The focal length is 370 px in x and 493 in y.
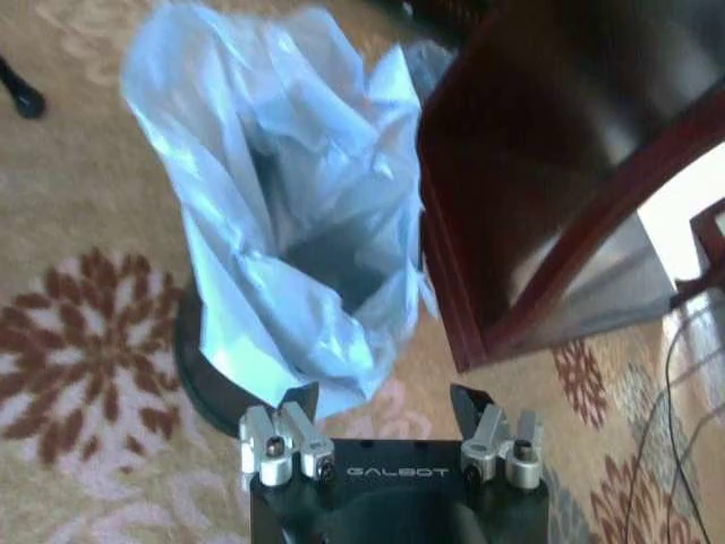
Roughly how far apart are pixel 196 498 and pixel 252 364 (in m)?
0.234

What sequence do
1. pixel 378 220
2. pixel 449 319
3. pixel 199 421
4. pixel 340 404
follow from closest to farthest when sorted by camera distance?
pixel 340 404 → pixel 378 220 → pixel 199 421 → pixel 449 319

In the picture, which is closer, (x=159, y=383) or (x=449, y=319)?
(x=159, y=383)

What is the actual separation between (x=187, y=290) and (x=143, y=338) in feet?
0.234

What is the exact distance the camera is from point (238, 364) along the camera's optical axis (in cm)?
30.0

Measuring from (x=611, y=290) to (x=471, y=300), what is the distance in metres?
0.633

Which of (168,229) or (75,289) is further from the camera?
(168,229)

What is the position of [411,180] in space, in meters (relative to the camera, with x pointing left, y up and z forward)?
(-0.050, 0.081, 0.419)

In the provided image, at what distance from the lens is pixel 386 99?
1.337 feet

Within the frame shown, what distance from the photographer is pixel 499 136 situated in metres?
0.954

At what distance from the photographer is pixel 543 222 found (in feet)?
3.276

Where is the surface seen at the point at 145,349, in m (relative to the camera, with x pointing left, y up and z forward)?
(0.288, -0.072, 0.475)

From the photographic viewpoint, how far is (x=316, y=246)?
1.436 feet

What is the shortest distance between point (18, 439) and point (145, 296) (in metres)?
0.169

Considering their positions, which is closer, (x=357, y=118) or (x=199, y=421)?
(x=357, y=118)

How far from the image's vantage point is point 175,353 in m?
0.487

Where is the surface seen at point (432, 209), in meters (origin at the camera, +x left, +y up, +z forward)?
(-0.140, 0.108, 0.800)

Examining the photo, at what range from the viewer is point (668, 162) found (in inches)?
18.46

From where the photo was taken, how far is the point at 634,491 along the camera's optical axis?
930 mm

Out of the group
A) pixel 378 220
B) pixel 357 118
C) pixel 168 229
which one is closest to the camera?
pixel 357 118

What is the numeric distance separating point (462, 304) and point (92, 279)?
1.996 ft

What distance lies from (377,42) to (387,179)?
2.413 feet

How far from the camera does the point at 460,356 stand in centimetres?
74.5
